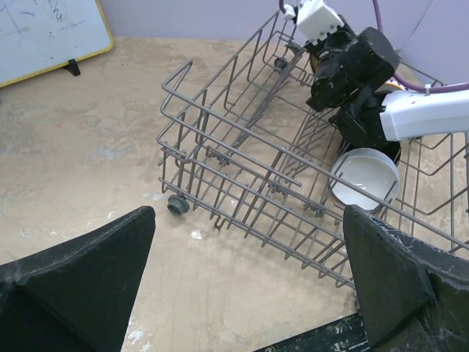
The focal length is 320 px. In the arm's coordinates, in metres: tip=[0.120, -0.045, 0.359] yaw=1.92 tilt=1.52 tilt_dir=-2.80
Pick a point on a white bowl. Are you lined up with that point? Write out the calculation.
White bowl: at (366, 168)
Going straight down, the gripper lands at: (189, 343)
Offset right in the image ≈ 0.246 m
Offset up in the image ≈ 0.250 m
Image right, in the arm's axes = (cos(yaw), sin(yaw)) = (cos(1.92), sin(1.92)) = (-0.342, 0.940)
Image up, in the arm's axes = (-sin(yaw), cos(yaw)) = (-0.940, -0.342)
Move = offset right * image right + offset up * image up = 0.246 * (-0.342, 0.940) + 0.250 * (-0.940, -0.342) = (-0.319, 0.146) m
New position = tip + move = (0.120, -0.045) + (-0.319, 0.146) = (-0.199, 0.101) m
Length of the move = sqrt((-0.319)^2 + 0.146^2) = 0.351 m
Lined up (within 0.02 m)? 0.351 >= 0.02, so no
